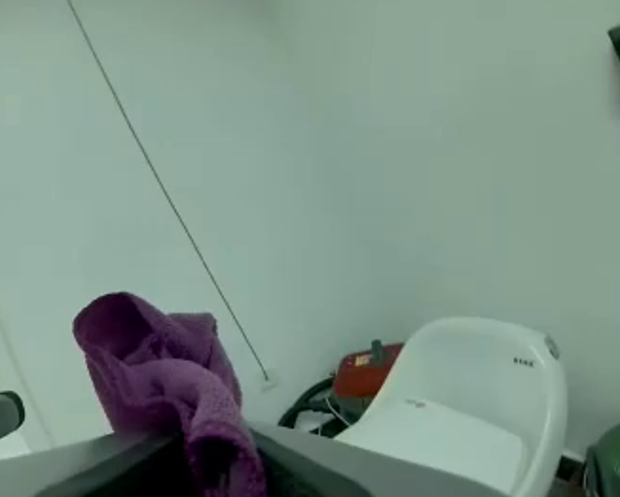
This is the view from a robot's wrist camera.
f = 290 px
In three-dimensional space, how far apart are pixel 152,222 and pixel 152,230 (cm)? About 2.7 cm apart.
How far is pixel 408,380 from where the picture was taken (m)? Depth: 0.696 m.
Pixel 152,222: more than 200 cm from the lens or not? Nope
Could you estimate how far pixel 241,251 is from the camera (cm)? 101.2 cm from the camera.
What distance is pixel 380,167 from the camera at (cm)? Roughly 111.7 cm from the viewpoint.
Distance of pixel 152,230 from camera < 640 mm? Nope
